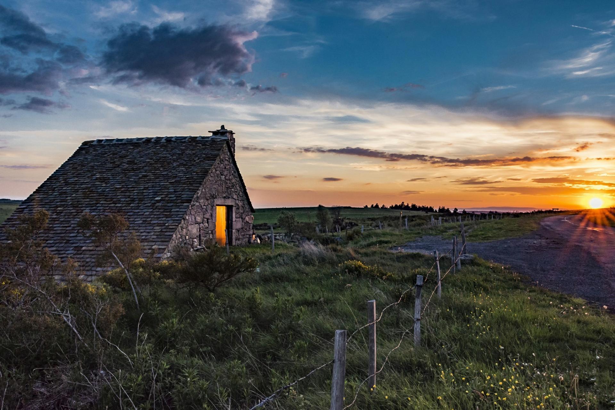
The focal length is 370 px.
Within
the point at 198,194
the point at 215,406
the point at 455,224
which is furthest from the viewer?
the point at 455,224

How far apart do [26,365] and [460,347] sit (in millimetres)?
6229

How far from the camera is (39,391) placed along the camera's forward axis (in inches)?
191

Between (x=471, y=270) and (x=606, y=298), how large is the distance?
10.8 ft

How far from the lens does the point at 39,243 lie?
6.27 metres

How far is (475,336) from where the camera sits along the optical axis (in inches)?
218

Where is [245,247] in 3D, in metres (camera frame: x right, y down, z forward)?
(-3.34, 2.30, 20.05)

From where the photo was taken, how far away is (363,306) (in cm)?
746

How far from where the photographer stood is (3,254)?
18.6ft

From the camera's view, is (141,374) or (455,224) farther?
(455,224)

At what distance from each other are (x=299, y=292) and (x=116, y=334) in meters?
3.91

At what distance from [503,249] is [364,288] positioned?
36.4 ft

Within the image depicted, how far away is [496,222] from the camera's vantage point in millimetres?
35031

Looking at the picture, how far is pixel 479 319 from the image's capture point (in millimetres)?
6270

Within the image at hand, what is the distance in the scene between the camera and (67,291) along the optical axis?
7.34 meters

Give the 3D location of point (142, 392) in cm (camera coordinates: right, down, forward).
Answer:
(-207, 235, 469)

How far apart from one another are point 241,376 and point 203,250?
424 inches

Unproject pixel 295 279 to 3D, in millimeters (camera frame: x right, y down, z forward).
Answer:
(-338, 2046, 10258)

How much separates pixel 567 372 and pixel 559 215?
5460 centimetres

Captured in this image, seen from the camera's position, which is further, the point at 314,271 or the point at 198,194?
the point at 198,194

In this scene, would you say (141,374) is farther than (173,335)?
No

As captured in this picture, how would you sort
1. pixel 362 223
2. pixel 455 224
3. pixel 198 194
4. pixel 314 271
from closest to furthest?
pixel 314 271
pixel 198 194
pixel 455 224
pixel 362 223

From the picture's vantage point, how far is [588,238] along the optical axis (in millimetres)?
19641
